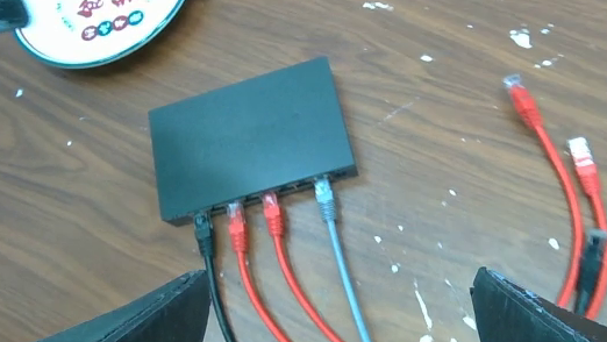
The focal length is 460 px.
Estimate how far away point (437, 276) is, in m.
0.338
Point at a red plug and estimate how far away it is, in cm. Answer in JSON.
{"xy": [272, 211], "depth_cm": 35.4}
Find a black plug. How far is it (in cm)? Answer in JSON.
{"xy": [593, 253], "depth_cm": 31.3}
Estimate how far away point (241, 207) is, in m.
0.361
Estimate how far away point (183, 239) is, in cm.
37.8
